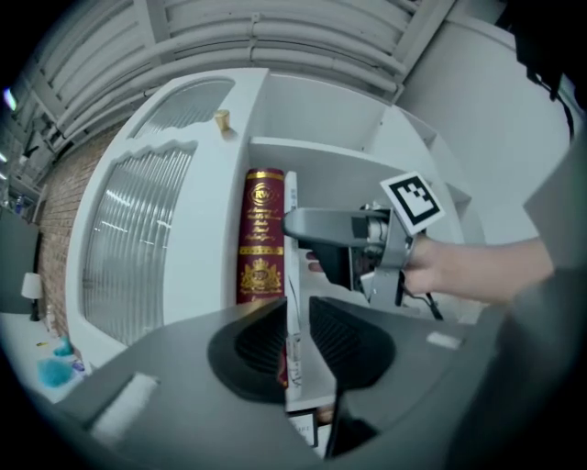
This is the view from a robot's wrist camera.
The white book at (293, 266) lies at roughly 13.4 centimetres from the camera.
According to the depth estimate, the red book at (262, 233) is 13.3 centimetres from the camera.
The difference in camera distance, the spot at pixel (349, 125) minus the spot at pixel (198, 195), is 29.6 centimetres.
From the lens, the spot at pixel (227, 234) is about 11.3 centimetres away.
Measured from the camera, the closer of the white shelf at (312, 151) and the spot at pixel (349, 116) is the white shelf at (312, 151).
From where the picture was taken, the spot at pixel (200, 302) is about 9.1 centimetres away.
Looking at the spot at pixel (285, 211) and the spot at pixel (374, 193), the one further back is the spot at pixel (374, 193).
